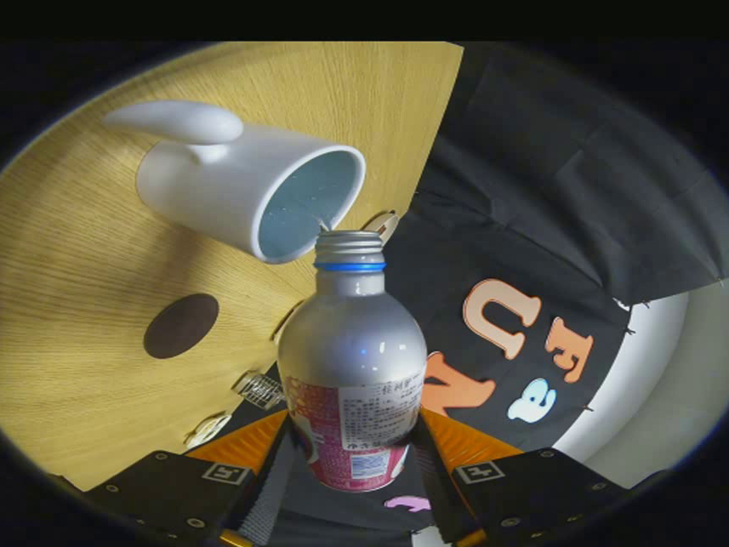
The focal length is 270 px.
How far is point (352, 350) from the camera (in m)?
0.096
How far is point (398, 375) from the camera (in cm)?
10.0
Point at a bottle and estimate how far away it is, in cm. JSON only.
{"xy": [352, 345], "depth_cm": 9.7}
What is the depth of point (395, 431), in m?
0.111
